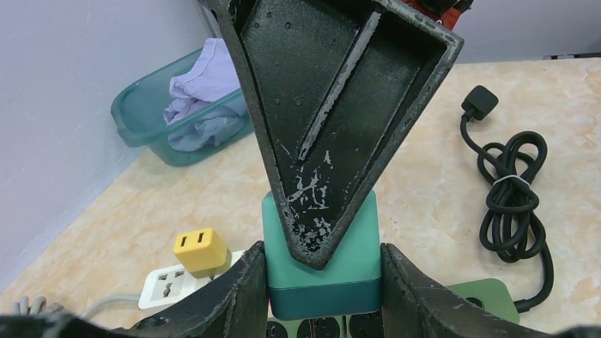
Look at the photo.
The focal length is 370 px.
Q: To avoid crossing, the arm entering from the image's right edge should take which object, the teal plug near (334, 291) or the white power strip?
A: the teal plug
Q: Quick one, camera's view: which side of the yellow plug near (203, 252) is farther from the gripper, right or left?
A: left
Q: Reading the image from left to right, which do you come to first, the white power strip or the teal plug near (334, 291)?
A: the white power strip
Q: If a sonar at the camera pinged, whose echo would come back last, the teal plug near (334, 291) or the yellow plug near (203, 252)?
A: the yellow plug
Q: Stitching this image onto the left end of a panorama, would the yellow plug near (203, 252) sit nearer the stitch line than the far edge?
A: no
